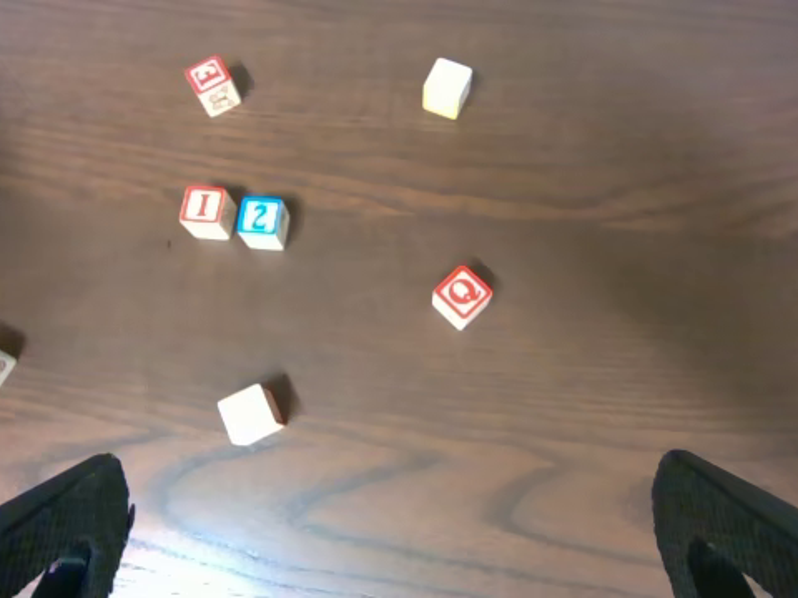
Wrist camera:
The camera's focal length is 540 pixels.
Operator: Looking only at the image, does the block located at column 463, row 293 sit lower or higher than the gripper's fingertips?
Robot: higher
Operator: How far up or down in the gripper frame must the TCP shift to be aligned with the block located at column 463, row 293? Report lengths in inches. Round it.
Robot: 3 down
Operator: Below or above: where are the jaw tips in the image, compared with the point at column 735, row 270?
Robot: below
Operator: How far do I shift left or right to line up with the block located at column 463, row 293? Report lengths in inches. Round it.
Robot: 2 right
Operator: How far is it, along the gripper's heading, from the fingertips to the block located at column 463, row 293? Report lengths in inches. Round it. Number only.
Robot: 11
